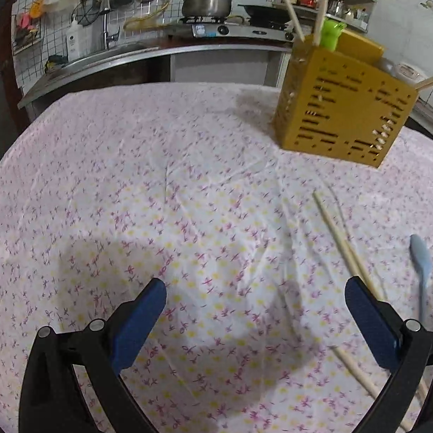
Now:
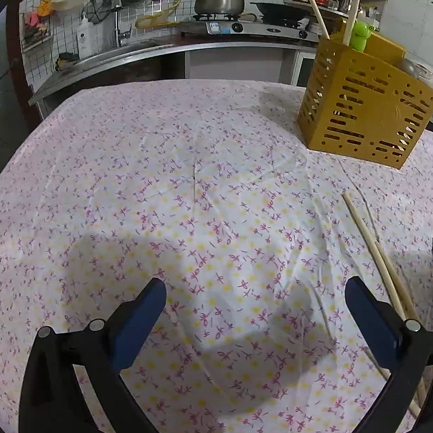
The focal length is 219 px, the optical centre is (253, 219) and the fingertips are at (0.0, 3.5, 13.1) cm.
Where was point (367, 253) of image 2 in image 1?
[337, 251]
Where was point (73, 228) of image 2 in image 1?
[54, 229]
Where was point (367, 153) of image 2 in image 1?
[341, 152]
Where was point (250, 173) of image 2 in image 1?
[219, 174]
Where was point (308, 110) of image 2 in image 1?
[281, 111]
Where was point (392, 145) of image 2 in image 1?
[369, 144]
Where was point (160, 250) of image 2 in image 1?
[130, 249]
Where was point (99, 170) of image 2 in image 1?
[79, 173]
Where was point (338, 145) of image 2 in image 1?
[311, 145]
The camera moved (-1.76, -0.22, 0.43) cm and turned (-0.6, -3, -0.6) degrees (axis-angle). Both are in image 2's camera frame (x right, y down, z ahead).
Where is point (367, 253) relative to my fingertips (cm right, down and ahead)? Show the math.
In image 1: (337, 251)
Lens distortion: too large to triangulate
Depth: about 16.5 cm
Right of the camera: about 9.6 cm
Down from the camera: about 2.9 cm
From the fingertips = (right, down, depth) - fingertips = (9.6, 2.9, 16.5) - (0.0, 3.5, 13.1) = (9.6, -0.6, 3.4) cm
If I closed now, would that point be between the fingertips? no
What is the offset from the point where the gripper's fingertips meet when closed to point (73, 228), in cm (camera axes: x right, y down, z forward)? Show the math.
In image 1: (54, 229)
Lens distortion: too large to triangulate
Depth: about 13.6 cm
Right of the camera: about -15.0 cm
Down from the camera: about 0.8 cm
From the fingertips = (right, down, depth) - fingertips = (-15.0, 0.8, 13.6) - (0.0, 3.5, 13.1) = (-15.0, -2.7, 0.5) cm
If I closed now, would that point be between the fingertips? no
